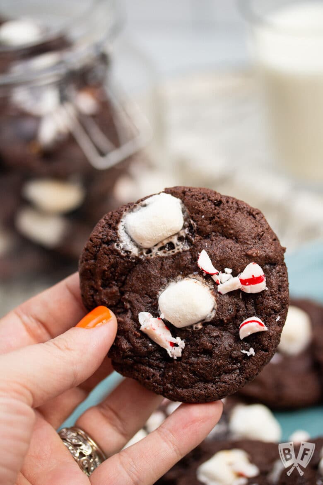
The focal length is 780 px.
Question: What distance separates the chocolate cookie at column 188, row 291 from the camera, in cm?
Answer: 25.5 cm

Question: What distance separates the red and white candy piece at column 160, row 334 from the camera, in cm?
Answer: 26.2 cm

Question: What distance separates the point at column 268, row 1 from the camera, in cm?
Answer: 43.5 cm

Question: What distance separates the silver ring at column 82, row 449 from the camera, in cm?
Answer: 28.6 cm

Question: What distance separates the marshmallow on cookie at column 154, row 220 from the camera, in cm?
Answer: 25.7 cm

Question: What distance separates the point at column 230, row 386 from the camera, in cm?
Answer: 26.2 cm

